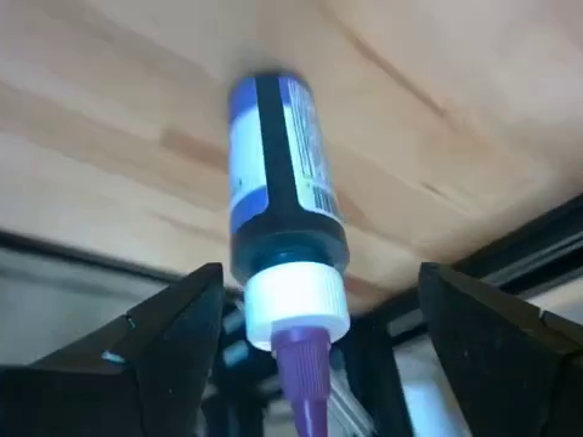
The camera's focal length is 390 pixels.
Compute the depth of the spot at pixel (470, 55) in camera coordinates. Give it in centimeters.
15.2 centimeters from the camera.
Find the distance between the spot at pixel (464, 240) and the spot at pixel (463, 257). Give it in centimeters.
The distance is about 2.3 centimeters.
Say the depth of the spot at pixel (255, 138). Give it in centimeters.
Roughly 12.8 centimeters.
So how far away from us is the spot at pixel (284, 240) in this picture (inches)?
4.2 inches from the camera.
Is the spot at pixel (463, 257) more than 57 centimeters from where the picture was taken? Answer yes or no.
no
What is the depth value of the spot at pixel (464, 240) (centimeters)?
It's 26.0 centimeters away.
